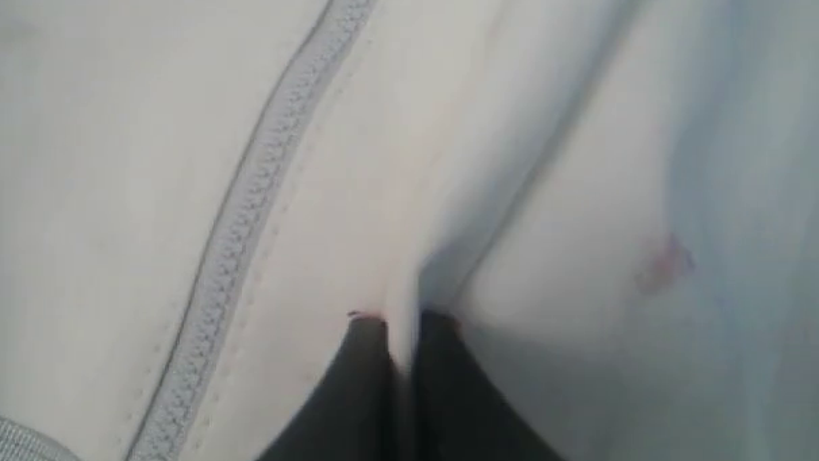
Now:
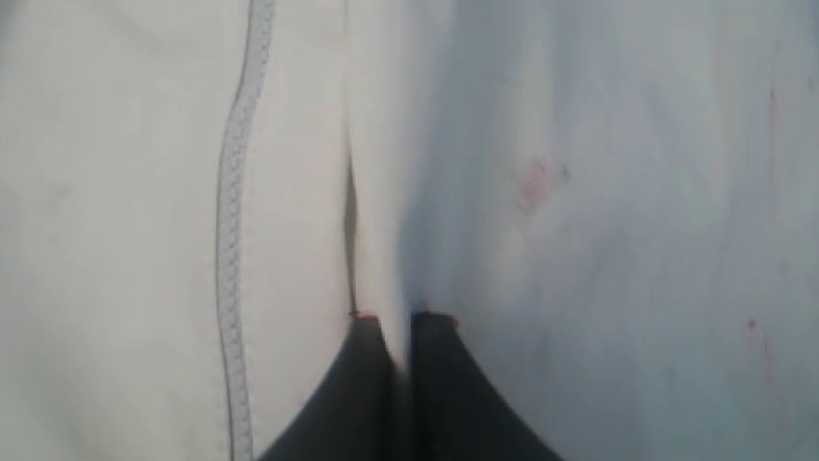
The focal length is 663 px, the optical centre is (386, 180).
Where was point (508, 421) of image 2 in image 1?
on the gripper
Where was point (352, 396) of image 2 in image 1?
on the gripper
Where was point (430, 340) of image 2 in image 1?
on the gripper
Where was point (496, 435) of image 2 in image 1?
on the gripper
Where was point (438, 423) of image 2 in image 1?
on the gripper
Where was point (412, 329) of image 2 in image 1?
on the gripper
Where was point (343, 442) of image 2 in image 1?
on the gripper
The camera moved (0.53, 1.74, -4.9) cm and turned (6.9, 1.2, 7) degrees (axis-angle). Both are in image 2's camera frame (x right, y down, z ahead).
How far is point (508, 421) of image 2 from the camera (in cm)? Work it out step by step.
Match in image 1: it moves with the camera, so can't triangulate
Estimated depth ≈ 8.2 cm
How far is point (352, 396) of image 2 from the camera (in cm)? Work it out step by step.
Match in image 1: it moves with the camera, so can't triangulate
Estimated depth ≈ 8.7 cm
